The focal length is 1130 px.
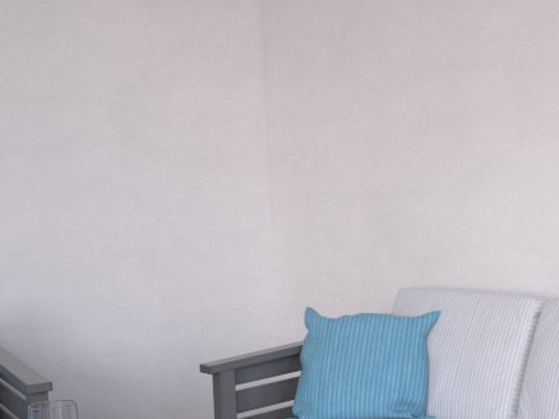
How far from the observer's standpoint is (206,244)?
4.52 metres

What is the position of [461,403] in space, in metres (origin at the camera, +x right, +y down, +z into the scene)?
(0.52, 0.55, 3.19)

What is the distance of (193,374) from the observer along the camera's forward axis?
177 inches

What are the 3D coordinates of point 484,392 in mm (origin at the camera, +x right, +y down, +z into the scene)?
(570, 511, 3127)

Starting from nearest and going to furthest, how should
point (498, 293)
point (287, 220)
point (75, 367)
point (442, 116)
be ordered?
point (498, 293) → point (442, 116) → point (75, 367) → point (287, 220)

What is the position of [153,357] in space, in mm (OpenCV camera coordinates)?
(-470, 558, 4405)

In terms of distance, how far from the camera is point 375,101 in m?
4.01

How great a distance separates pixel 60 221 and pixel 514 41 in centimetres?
181

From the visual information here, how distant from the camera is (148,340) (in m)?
4.39

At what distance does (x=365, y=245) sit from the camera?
411cm

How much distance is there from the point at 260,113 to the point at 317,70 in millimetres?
418

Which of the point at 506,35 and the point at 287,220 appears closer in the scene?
the point at 506,35

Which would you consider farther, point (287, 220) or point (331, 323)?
point (287, 220)

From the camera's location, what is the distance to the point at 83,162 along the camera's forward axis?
427 centimetres

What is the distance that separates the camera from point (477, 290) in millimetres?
3340

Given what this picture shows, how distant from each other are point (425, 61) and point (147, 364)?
159 centimetres

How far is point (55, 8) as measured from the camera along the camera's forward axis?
4221mm

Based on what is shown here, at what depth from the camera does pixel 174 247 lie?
4453 millimetres

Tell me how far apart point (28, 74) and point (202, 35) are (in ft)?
2.34

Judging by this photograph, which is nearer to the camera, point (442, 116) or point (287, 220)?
point (442, 116)

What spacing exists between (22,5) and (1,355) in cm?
129

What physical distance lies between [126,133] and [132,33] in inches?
14.9

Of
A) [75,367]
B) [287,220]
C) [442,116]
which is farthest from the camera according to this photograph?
[287,220]
